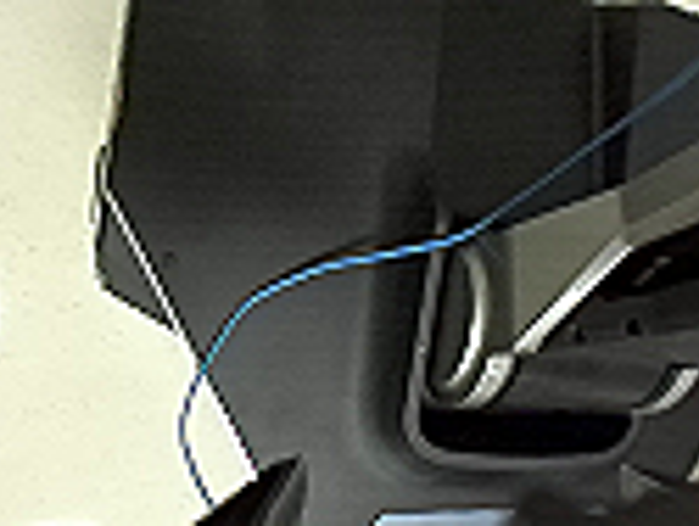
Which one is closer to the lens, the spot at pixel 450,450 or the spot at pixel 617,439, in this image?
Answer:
The spot at pixel 450,450
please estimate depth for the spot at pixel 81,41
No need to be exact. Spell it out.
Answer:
Sixty-one centimetres
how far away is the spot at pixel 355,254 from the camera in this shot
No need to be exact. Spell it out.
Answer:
Thirty-eight centimetres
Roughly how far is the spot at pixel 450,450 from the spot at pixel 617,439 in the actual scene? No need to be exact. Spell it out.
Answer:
Sixteen centimetres
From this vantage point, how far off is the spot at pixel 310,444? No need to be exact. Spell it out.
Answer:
Thirty-six centimetres
